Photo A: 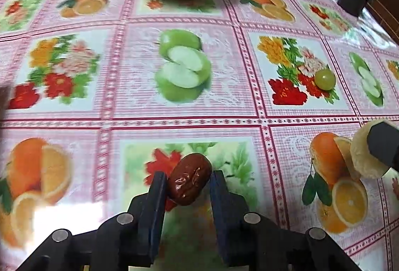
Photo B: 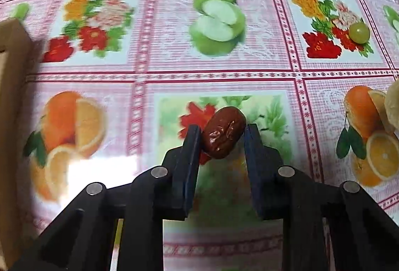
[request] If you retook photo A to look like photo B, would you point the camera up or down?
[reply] down
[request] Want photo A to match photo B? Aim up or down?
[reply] down
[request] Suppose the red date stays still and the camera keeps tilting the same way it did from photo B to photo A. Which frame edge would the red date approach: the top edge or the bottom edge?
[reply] the bottom edge
